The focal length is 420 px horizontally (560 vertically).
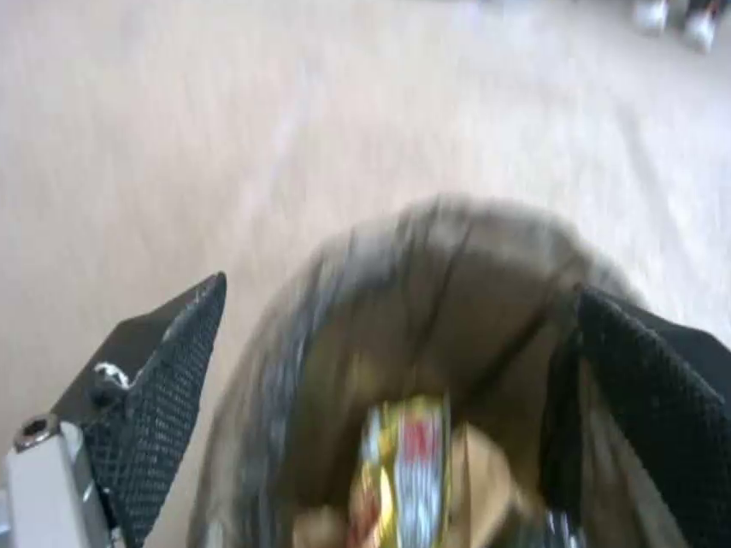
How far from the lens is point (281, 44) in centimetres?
90.7

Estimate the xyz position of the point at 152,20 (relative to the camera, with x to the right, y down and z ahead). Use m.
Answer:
(-0.454, -0.405, 0.877)

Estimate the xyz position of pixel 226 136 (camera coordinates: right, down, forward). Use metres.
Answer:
(-0.235, -0.175, 0.703)

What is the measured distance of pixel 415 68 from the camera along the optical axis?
36.91 inches

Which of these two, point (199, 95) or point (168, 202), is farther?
point (199, 95)

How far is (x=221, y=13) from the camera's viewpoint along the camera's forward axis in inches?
37.09

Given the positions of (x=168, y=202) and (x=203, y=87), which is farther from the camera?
(x=203, y=87)

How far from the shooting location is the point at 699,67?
120.3cm

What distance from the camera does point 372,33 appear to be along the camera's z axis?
1.000 meters

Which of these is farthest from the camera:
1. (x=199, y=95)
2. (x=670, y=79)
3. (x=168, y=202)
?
(x=670, y=79)

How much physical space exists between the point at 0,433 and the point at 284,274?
32.5 centimetres

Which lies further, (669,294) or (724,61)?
(724,61)

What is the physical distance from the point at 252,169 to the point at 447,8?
2.478 feet

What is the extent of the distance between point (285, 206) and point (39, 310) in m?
0.326

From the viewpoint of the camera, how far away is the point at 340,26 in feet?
3.253

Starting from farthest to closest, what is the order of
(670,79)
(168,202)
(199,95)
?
(670,79)
(199,95)
(168,202)

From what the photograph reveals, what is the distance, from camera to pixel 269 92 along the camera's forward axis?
79.5 centimetres

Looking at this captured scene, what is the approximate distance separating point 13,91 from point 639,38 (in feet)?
5.019

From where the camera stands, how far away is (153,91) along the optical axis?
74.1 centimetres

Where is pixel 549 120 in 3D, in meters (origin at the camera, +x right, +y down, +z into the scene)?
(0.389, -0.245, 0.911)

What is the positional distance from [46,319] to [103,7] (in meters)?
0.647

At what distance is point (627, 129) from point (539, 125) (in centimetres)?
21.8

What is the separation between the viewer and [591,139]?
0.892m
